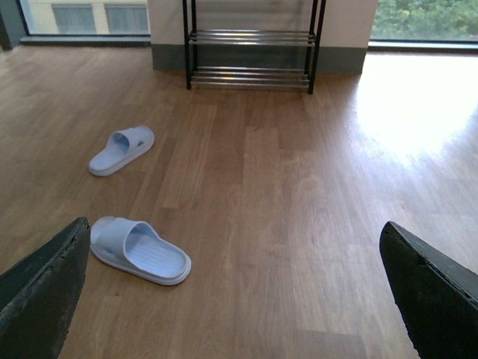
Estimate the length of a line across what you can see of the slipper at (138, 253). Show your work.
Real size ≈ 9.9 cm
Endpoints: (131, 273), (149, 226)
Size in the image = sqrt((149 - 131)^2 + (273 - 226)^2) = 50 px
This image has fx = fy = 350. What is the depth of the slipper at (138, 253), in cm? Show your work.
Depth = focal length * real size / size in the image = 350 * 9.9 / 50 = 69.3 cm
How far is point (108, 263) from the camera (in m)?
0.707
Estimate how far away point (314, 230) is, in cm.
79.6
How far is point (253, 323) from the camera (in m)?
0.616
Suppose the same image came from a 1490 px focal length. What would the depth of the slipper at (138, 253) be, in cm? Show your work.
Depth = focal length * real size / size in the image = 1490 * 9.9 / 50 = 295.0 cm
